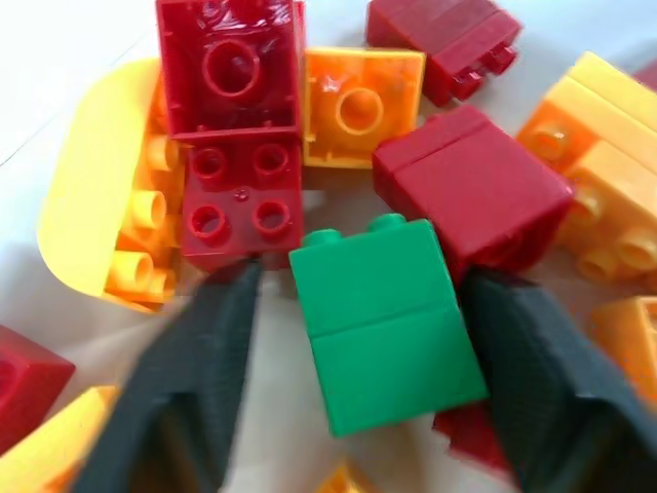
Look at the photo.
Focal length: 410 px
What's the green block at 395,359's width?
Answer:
My estimate is 3.1 cm.
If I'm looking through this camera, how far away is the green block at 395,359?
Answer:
8.1 cm, roughly.
